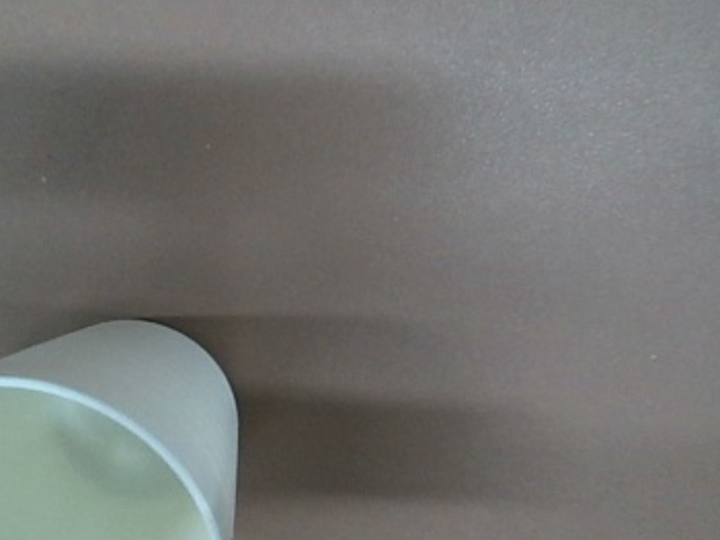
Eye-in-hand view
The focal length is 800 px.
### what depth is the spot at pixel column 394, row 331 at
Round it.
21 cm

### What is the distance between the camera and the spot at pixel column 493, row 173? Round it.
21 cm

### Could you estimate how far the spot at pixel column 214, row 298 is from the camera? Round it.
21 cm

